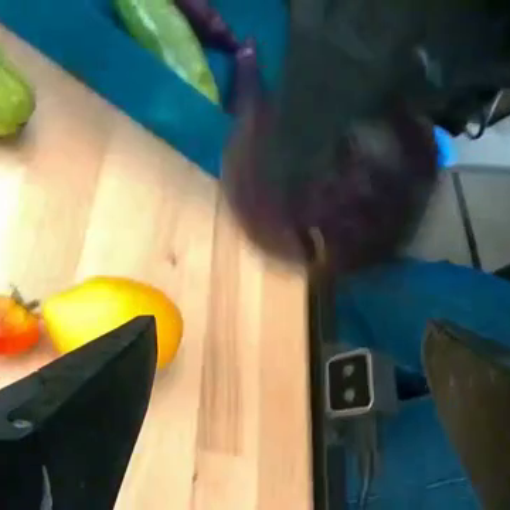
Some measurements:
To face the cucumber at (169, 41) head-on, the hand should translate seventy-seven millimetres left and ninety-six millimetres up.
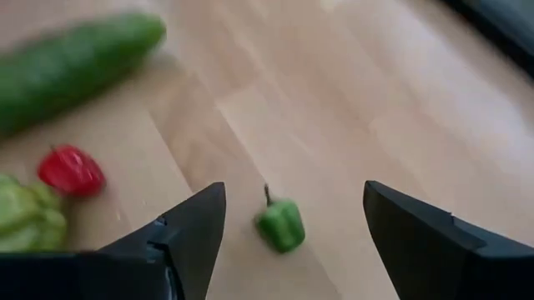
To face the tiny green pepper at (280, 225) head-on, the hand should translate one millimetre left and fifty-one millimetres down.
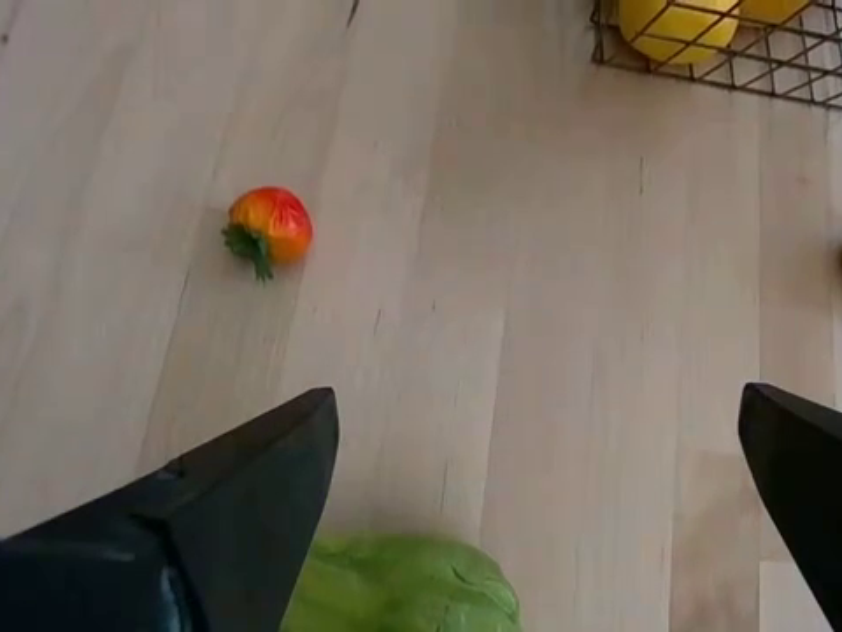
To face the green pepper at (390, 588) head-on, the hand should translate forty-three millimetres left and ninety-eight millimetres down.
